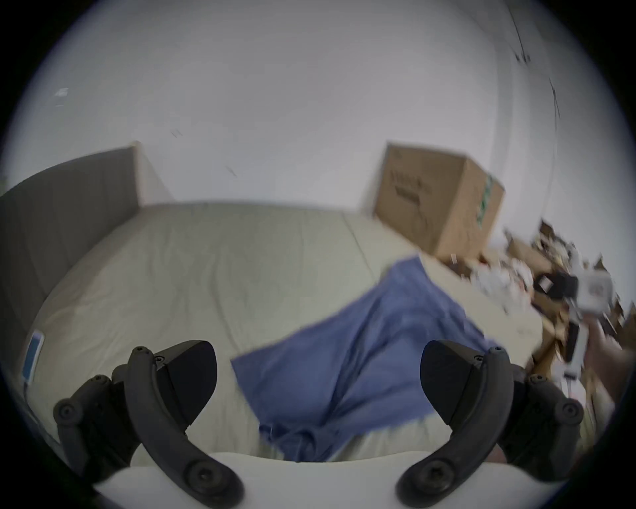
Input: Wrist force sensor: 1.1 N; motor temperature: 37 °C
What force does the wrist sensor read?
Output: 1.1 N
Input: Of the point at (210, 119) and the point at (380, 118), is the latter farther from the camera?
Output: yes
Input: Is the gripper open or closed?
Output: It is open.
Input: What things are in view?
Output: A bed with a pale sheet and a grey headboard, a piece of blue fabric, a cardboard box, a pile of clutter, a white wall and two black gripper fingers.
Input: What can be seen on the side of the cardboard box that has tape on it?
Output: There is a strip of green tape running down from its top edge.
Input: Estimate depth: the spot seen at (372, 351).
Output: roughly 12.2 inches
